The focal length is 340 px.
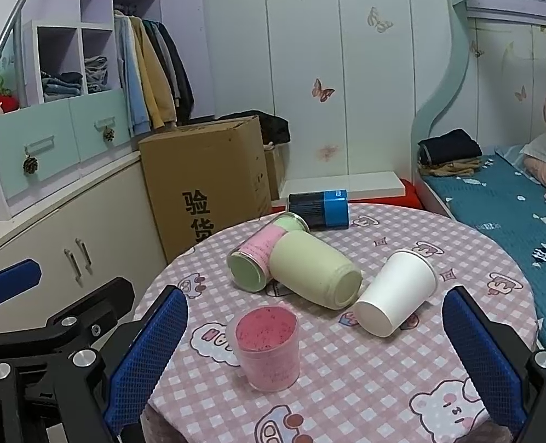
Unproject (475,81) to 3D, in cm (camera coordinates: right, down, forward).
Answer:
(112.9, -78.5, 153.8)

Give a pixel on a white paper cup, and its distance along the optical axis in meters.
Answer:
(398, 293), 0.338 meters

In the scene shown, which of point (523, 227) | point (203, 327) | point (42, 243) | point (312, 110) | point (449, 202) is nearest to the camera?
point (203, 327)

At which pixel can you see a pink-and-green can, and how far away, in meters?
[258, 260], 0.445 meters

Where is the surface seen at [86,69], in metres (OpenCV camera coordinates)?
(-0.773, -0.589, 1.118)

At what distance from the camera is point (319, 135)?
1.83m

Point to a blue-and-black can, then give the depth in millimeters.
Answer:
(320, 209), 594 millimeters

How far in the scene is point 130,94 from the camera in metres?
1.29

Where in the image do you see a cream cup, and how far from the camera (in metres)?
(316, 271), 0.393 metres

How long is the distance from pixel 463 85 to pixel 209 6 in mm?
1504

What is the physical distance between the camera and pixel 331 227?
622 mm

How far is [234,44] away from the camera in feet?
5.50

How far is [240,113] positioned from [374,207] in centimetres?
131.2

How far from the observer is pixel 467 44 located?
4.719ft

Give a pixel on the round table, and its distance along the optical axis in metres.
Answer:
(368, 405), 0.271 metres

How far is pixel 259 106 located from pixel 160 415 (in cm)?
172.8

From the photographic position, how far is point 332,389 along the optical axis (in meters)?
0.30

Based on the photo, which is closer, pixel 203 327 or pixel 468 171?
pixel 203 327

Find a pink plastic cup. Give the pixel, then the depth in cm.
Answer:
(268, 348), 27.6 cm

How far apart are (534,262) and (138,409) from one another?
1092mm

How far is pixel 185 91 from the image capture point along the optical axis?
5.379ft

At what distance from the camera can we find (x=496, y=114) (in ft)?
5.21

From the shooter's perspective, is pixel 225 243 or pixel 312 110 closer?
pixel 225 243
